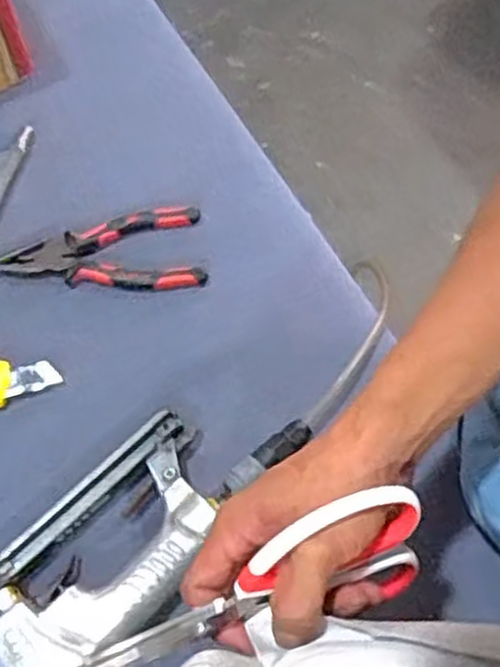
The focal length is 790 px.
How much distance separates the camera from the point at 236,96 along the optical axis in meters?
1.536

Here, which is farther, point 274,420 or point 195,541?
point 274,420

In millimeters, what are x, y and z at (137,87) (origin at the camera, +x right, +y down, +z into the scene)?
(-98, -212, 694)

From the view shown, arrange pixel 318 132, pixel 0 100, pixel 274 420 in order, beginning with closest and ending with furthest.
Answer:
pixel 274 420
pixel 0 100
pixel 318 132

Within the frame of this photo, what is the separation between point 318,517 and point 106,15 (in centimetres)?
53.6

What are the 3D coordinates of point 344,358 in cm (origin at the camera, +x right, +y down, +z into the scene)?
(7.2, 1.9, 60.5)

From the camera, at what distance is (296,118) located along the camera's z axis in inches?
59.80

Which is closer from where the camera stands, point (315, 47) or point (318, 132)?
point (318, 132)

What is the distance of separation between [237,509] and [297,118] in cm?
123.7

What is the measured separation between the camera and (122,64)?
70.3 centimetres

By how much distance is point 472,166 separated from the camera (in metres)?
1.579

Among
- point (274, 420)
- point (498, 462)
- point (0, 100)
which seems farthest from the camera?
point (0, 100)

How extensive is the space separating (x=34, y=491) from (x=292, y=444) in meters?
0.186

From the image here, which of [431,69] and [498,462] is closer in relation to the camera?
[498,462]

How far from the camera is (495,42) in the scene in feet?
5.075

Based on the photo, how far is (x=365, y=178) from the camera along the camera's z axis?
1541mm

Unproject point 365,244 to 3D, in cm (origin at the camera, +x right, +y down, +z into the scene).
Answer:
(22.7, -17.5, 155.8)

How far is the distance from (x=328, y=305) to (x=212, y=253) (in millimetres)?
101

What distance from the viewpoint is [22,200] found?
24.72 inches

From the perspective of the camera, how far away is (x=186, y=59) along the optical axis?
2.318 ft

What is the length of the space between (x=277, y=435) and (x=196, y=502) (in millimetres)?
73

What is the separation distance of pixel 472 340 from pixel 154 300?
0.290m

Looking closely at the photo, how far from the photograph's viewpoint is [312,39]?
1673 millimetres
